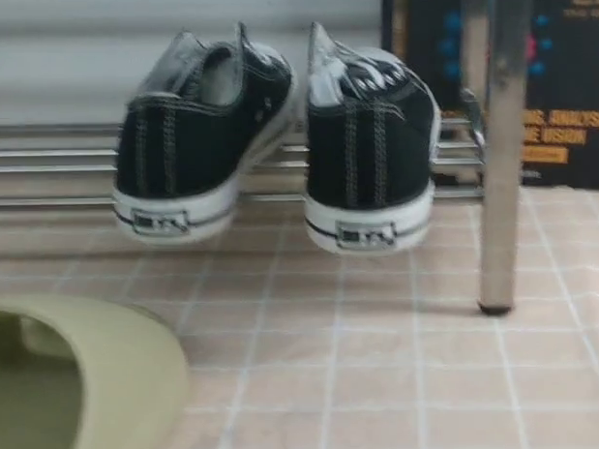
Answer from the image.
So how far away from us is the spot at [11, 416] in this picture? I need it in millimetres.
441 millimetres, roughly.
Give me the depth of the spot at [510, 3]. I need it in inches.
The depth is 19.0 inches.
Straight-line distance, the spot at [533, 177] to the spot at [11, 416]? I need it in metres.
Best guess: 0.472 metres.
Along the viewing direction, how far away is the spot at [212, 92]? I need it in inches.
That's 21.7 inches.
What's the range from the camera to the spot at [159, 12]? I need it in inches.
I'd estimate 31.4 inches.
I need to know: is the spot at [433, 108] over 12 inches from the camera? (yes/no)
yes
